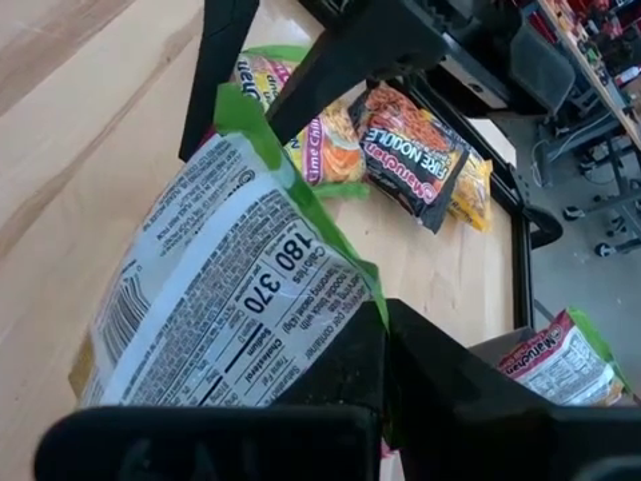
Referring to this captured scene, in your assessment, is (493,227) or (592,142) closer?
(493,227)

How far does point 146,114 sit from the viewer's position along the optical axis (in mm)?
308

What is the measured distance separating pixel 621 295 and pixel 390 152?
392.3 centimetres

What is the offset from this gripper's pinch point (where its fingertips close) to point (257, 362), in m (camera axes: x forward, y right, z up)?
(0.002, -0.031, -0.012)

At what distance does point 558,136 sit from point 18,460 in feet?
13.267

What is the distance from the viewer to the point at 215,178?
0.406 ft

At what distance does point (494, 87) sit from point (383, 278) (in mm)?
271

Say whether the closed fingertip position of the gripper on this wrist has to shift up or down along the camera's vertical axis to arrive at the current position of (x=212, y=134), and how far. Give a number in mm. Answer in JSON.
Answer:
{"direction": "up", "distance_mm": 51}

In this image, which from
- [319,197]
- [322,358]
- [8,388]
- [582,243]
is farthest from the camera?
[582,243]

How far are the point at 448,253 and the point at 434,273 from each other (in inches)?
1.80

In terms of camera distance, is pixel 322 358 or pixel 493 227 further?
pixel 493 227

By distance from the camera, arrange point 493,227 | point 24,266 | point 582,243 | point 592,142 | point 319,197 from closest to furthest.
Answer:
point 24,266
point 319,197
point 493,227
point 582,243
point 592,142

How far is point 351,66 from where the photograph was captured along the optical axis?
0.134m

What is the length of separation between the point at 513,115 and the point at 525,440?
0.150m

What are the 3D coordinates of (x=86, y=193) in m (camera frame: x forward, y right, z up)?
(0.263, -0.140, 0.028)

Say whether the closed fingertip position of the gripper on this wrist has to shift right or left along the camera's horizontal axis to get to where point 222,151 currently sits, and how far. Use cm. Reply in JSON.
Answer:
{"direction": "left", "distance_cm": 4.3}

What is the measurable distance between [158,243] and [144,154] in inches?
7.47

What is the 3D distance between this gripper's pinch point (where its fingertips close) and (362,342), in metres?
0.031

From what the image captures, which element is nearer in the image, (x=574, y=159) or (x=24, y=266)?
(x=24, y=266)

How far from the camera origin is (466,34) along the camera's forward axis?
0.147m

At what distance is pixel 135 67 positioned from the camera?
31.7 centimetres

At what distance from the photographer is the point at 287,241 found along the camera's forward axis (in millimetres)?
111

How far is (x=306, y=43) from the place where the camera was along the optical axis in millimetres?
466

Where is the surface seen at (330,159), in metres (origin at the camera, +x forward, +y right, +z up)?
(0.364, 0.009, 0.068)

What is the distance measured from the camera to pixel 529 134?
343.9 cm

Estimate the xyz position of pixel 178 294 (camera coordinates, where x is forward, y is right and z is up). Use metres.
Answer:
(0.122, -0.040, -0.015)

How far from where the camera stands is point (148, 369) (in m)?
0.125
